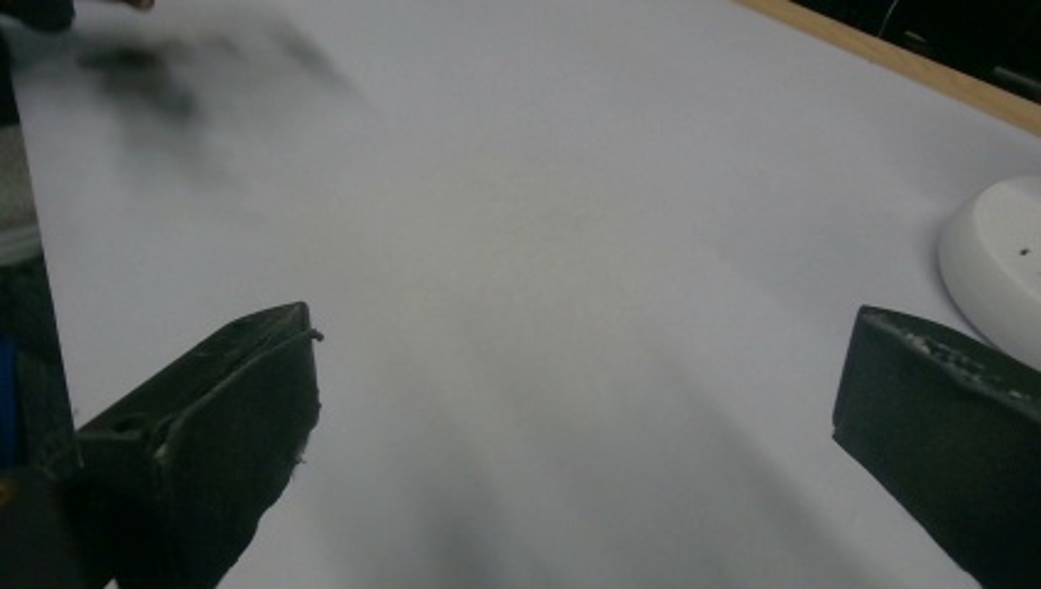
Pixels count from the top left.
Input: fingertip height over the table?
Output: 3.4 inches
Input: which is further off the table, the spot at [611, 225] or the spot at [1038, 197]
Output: the spot at [1038, 197]
